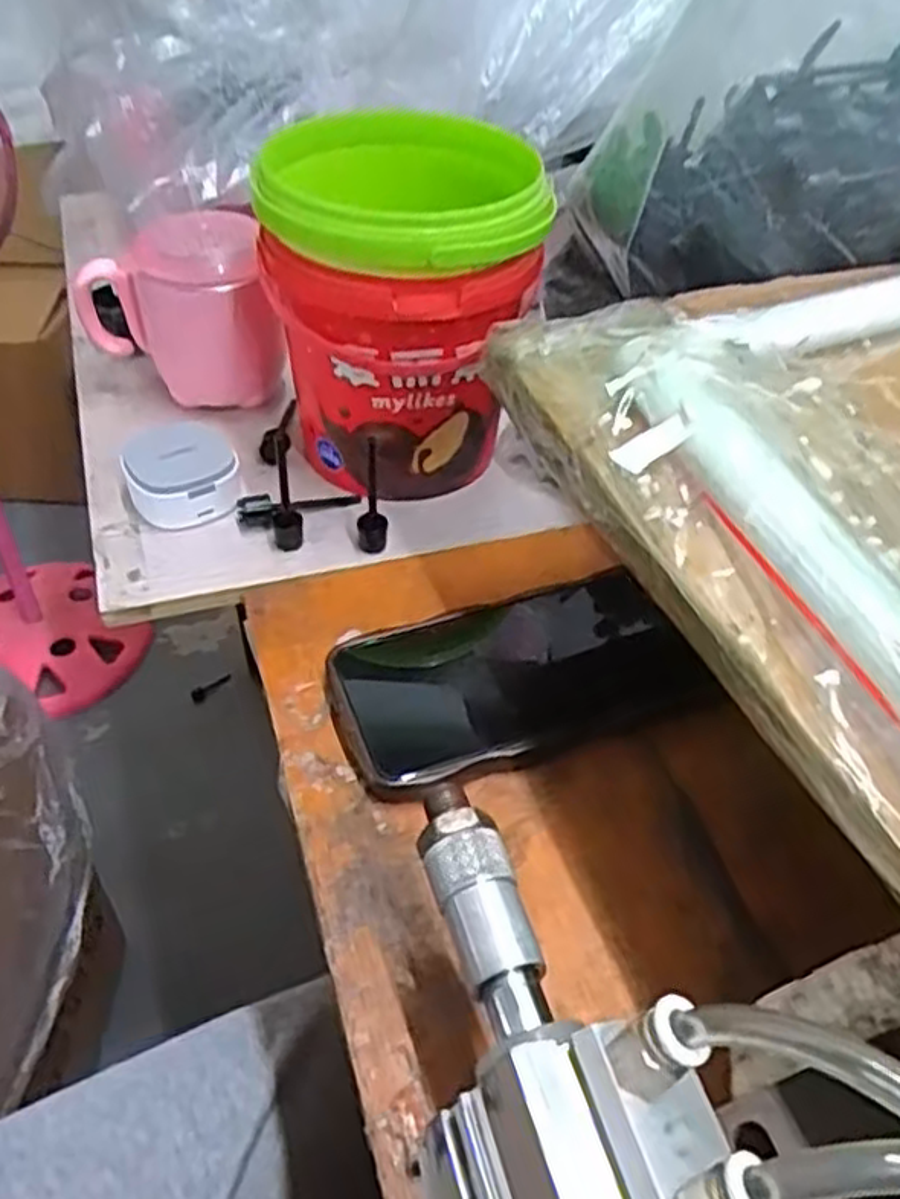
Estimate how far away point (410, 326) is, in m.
0.41
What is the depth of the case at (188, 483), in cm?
47.1
